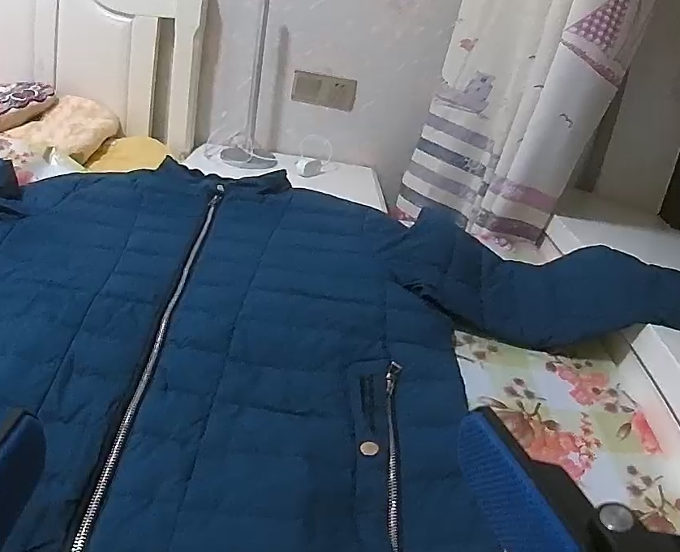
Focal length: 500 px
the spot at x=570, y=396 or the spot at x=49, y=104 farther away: The spot at x=49, y=104
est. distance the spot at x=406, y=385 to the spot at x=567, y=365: 23.3 centimeters
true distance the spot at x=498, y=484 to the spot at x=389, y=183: 144.7 centimeters
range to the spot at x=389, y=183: 149.9 centimeters
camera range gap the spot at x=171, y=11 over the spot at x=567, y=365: 64.7 centimeters
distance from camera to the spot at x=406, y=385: 41.1 centimeters
